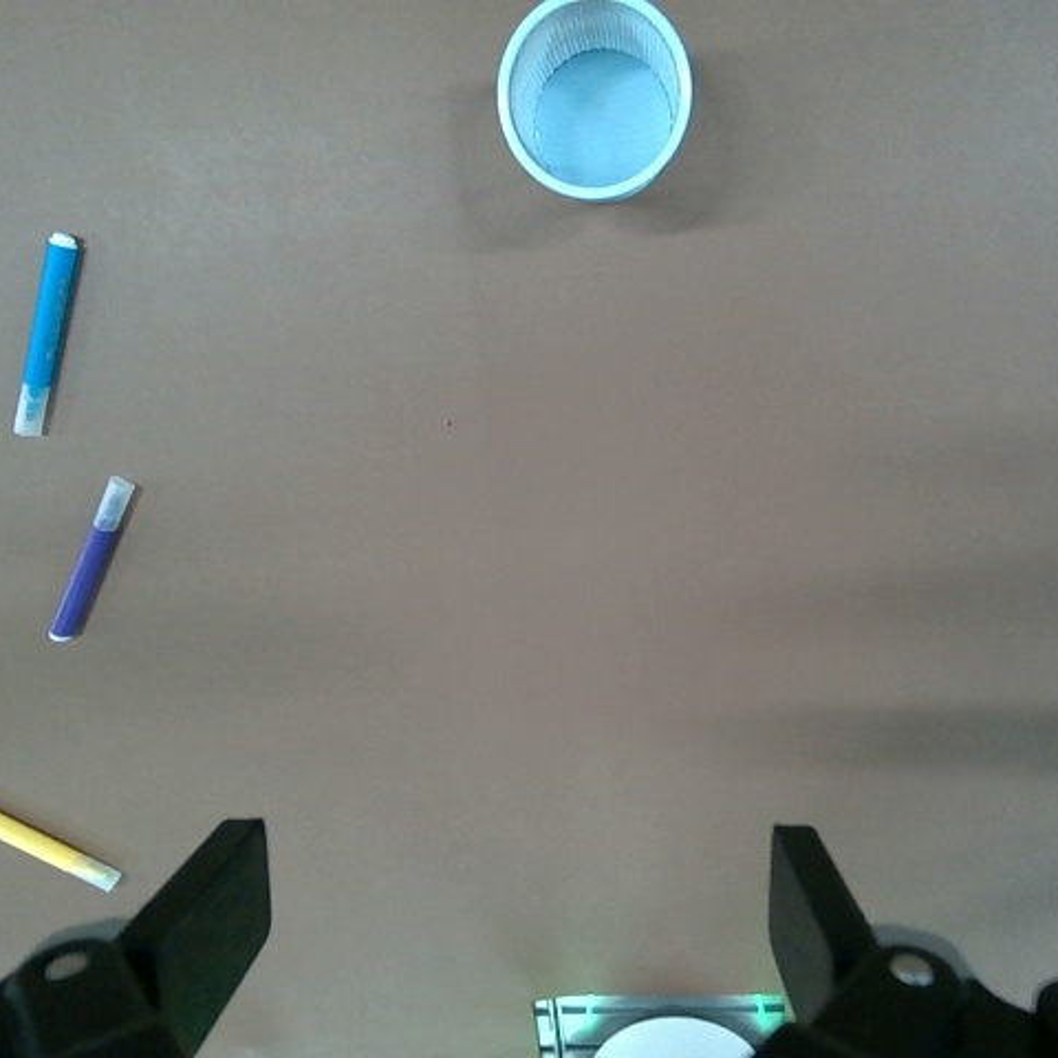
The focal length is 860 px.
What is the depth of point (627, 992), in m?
0.669
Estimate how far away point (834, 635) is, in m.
0.569
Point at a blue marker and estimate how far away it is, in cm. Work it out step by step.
Position in the image: (45, 336)
Endpoints: (27, 434), (67, 233)
Apparent size = √((67 − 27)² + (434 − 233)²) = 205 px
True size ≈ 13.6 cm
Depth = focal length × true size ÷ apparent size = 860 × 13.6 ÷ 205 = 57.1 cm
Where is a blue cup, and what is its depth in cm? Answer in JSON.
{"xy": [594, 100], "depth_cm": 47.8}
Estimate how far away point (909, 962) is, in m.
0.104
